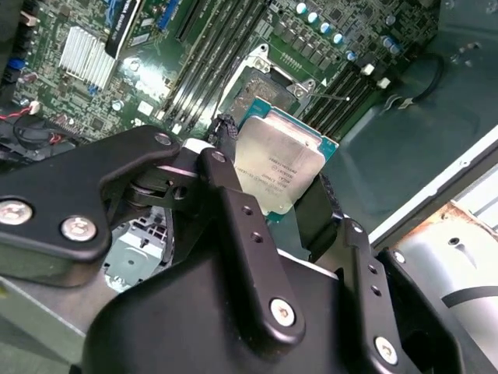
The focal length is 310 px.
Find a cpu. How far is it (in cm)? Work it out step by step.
Pixel: (282, 165)
Endpoints: (236, 138), (309, 185)
Apparent size = sqrt((309 - 236)^2 + (185 - 138)^2) = 87 px
Physical size: about 4.3 cm
Depth = focal length * physical size / apparent size = 310 * 4.3 / 87 = 15.3 cm
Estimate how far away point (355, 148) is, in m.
0.300
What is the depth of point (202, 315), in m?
0.063
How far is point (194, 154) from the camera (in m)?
0.120
